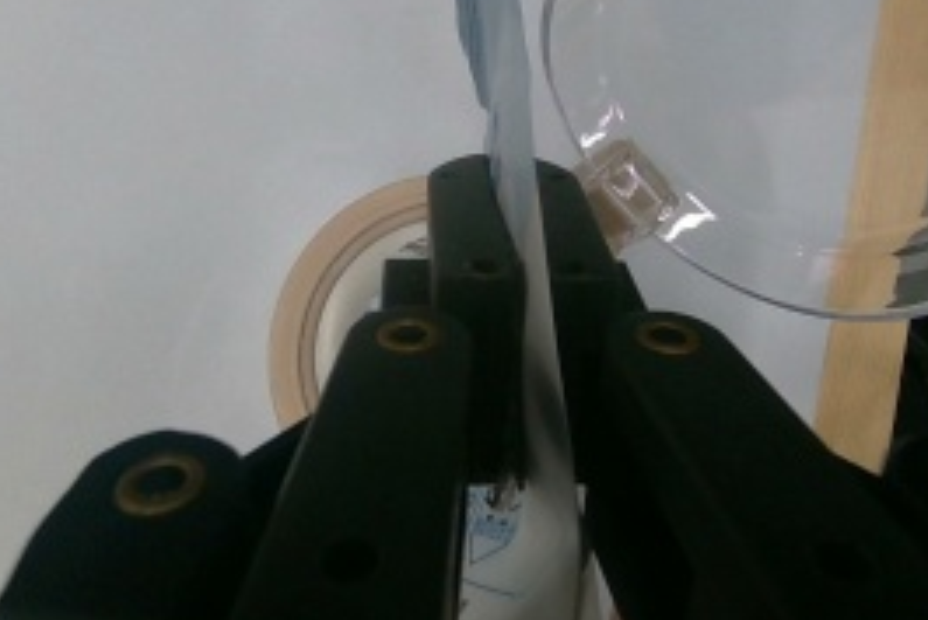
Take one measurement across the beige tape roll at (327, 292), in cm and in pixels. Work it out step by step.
True size ≈ 5.2 cm
Opposite edges: (269, 388), (403, 179)
Apparent size = √((403 - 269)² + (388 - 179)²) = 248 px
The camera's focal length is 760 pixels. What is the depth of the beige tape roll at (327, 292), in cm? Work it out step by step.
Depth = focal length · true size / apparent size = 760 · 5.2 / 248 = 15.9 cm
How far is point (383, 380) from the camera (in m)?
0.072
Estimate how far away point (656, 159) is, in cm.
15.2
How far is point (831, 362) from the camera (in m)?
0.279
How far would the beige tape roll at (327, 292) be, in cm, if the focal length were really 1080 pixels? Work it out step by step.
Depth = focal length · true size / apparent size = 1080 · 5.2 / 248 = 22.6 cm
